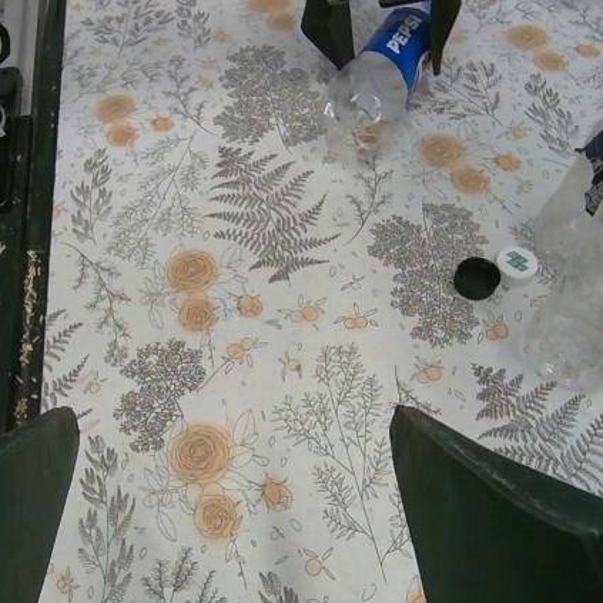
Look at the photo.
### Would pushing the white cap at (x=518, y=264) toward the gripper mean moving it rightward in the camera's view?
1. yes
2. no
2. no

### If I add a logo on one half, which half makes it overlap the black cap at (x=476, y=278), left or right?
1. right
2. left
1. right

